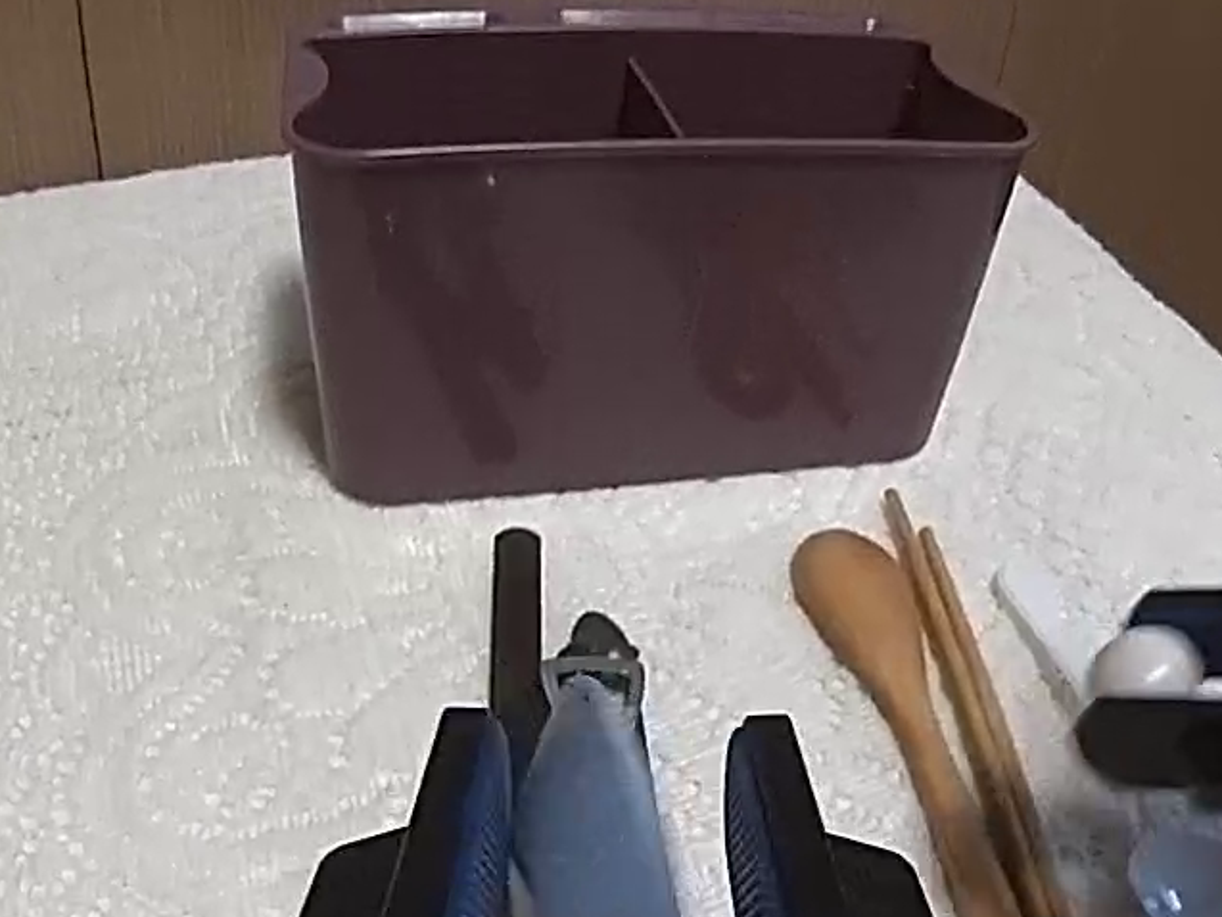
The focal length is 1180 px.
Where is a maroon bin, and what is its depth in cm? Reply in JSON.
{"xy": [599, 248], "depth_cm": 27.1}
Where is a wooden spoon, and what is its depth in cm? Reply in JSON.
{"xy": [854, 593], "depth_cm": 29.0}
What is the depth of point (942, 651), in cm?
28.0
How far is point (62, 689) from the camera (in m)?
0.25
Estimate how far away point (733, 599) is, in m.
0.29
